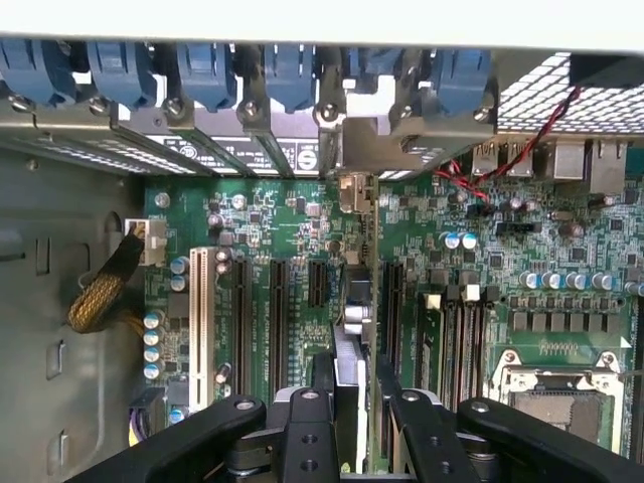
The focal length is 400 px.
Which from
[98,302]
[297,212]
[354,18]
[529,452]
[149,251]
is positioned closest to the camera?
[354,18]

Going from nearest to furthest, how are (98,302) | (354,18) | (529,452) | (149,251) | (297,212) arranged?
(354,18)
(529,452)
(98,302)
(149,251)
(297,212)

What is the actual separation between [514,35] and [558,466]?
0.275 feet

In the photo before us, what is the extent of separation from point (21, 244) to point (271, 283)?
108mm

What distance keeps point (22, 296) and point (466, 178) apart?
0.201 metres

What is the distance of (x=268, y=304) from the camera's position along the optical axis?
217mm

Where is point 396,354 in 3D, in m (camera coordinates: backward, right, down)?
(-0.216, 0.041, 0.059)

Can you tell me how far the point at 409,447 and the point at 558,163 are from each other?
16.2 cm

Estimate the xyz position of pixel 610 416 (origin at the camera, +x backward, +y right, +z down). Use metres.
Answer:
(-0.221, 0.163, 0.096)

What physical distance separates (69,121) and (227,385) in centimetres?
15.9

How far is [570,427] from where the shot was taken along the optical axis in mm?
220

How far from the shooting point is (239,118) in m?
0.105

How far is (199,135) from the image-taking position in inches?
4.59

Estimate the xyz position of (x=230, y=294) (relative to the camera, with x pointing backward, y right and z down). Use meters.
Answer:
(-0.216, -0.049, 0.026)

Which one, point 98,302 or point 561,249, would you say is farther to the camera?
point 561,249

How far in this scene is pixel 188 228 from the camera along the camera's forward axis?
215 millimetres

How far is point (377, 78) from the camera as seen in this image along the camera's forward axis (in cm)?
10.2

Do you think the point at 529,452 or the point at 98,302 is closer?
the point at 529,452

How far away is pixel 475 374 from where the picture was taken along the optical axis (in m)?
0.217

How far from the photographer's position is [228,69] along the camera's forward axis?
9.3cm

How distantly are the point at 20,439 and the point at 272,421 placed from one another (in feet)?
0.344

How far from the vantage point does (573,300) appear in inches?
8.54

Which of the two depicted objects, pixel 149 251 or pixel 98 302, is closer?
pixel 98 302
